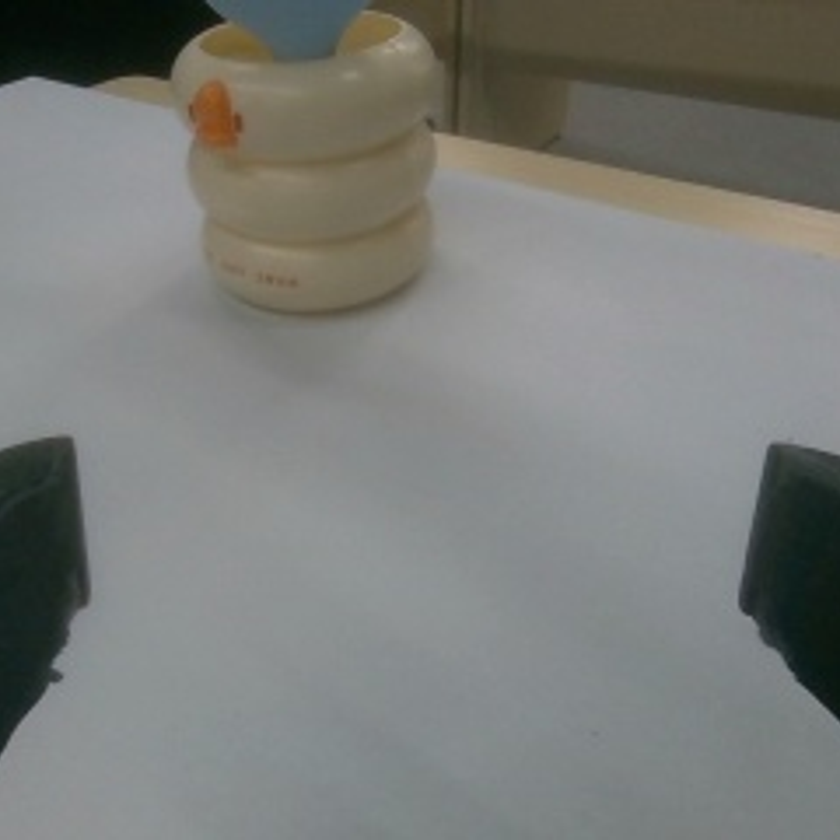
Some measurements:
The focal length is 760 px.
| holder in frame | Yes |
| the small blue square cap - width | Not visible |
